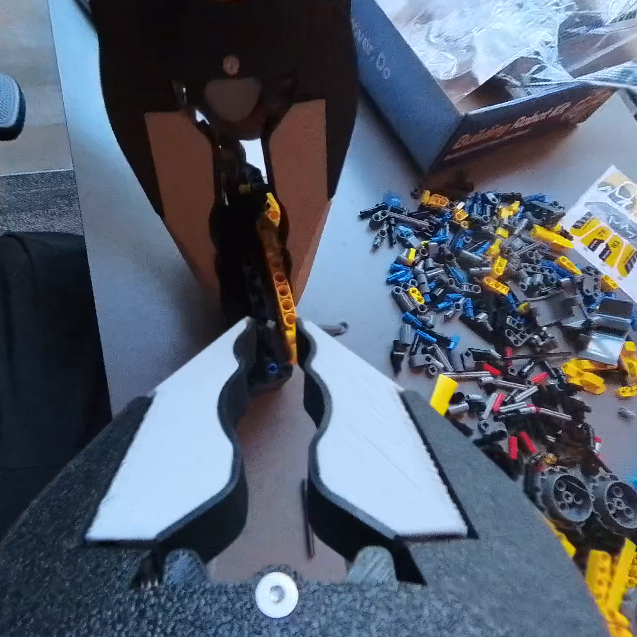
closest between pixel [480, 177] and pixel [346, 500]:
pixel [346, 500]
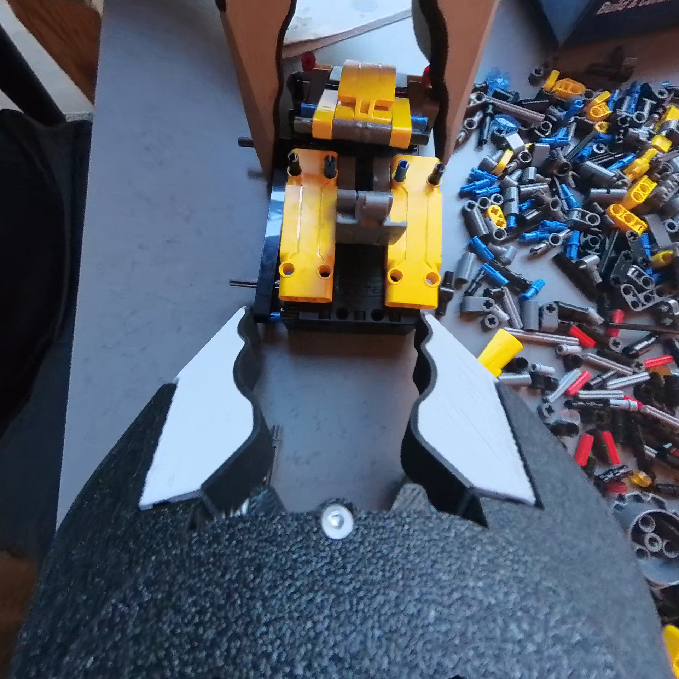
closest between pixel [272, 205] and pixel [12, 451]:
pixel [272, 205]
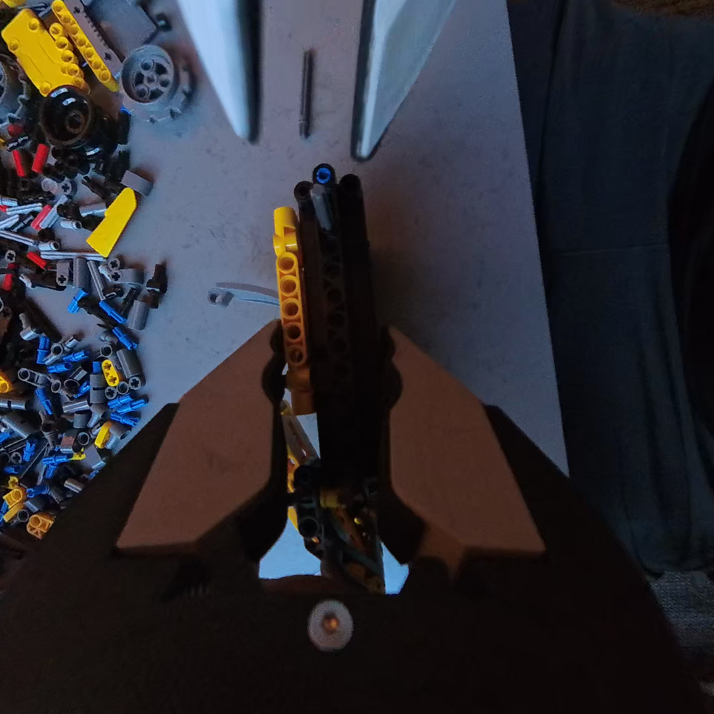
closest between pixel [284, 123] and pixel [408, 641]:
pixel [408, 641]
